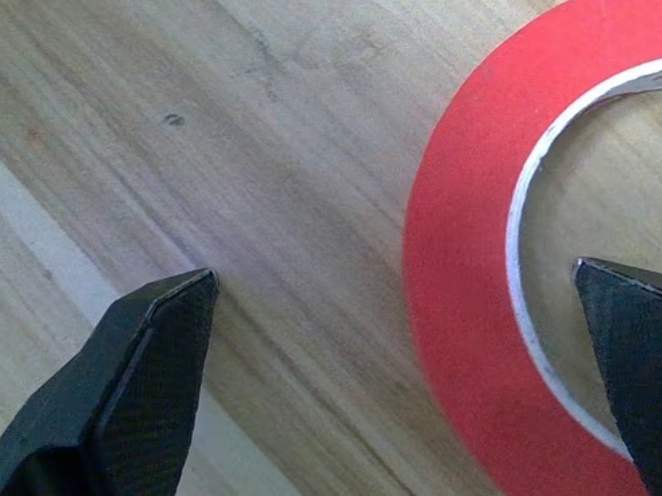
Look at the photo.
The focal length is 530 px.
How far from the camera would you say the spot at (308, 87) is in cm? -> 11.1 cm
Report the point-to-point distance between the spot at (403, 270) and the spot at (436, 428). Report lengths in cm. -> 3.0 cm
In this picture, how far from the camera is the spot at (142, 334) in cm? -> 7.2 cm
